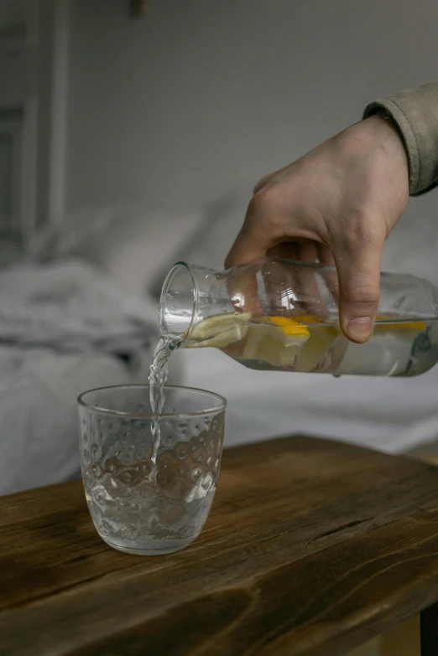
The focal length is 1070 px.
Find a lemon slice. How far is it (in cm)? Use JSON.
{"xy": [275, 341], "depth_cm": 63.3}
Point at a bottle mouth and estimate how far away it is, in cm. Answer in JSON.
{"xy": [179, 303], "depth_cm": 60.7}
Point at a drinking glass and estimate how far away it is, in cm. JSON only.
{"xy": [145, 474], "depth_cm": 55.4}
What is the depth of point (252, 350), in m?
0.636
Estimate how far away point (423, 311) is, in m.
0.695
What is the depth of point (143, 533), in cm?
55.5
